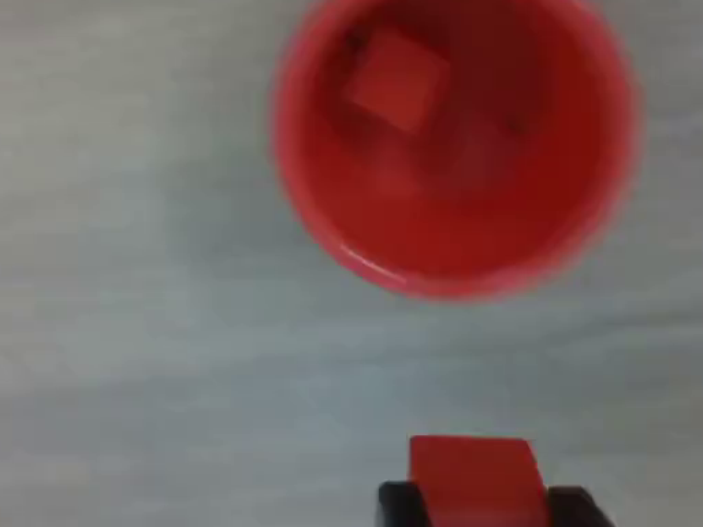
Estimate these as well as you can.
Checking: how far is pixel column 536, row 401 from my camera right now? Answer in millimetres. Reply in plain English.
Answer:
Looking through the camera, pixel column 536, row 401 is about 340 millimetres away.
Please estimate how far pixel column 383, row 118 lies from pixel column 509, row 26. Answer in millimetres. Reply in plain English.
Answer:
The segment joining pixel column 383, row 118 and pixel column 509, row 26 has a length of 51 millimetres.
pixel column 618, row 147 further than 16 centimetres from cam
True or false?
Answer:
true
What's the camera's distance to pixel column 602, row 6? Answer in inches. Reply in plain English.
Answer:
The estimated depth of pixel column 602, row 6 from the camera is 10.9 inches.
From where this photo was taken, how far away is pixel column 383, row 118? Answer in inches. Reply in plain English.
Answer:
Pixel column 383, row 118 lies at roughly 11.4 inches from the camera.
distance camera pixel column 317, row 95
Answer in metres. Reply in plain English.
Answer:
Relative to the camera, pixel column 317, row 95 sits at a depth of 0.241 metres.
